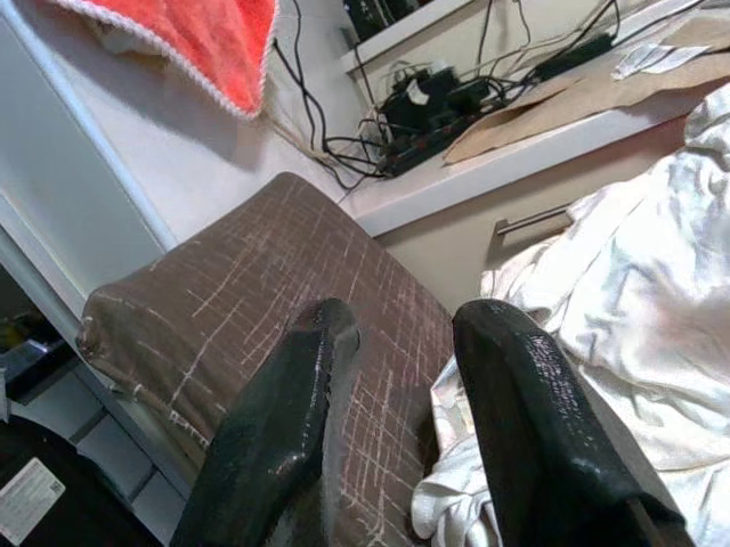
When the surface at (x=282, y=398) and the surface at (x=34, y=280) are compared by camera distance, the farther is the surface at (x=34, y=280).
The surface at (x=165, y=350) has a depth from the camera of 12.5 inches.
Measured in 3D, the distance from the surface at (x=168, y=279) to the surface at (x=165, y=350) is 2.5 inches.
The range from the camera to the surface at (x=613, y=226) is 15.0 inches.
The depth at the surface at (x=517, y=397) is 2.6 inches.
The range from the camera to the surface at (x=131, y=103) is 17.3 inches.
The distance separating the surface at (x=282, y=398) and the surface at (x=613, y=226) is roughly 15.2 inches.
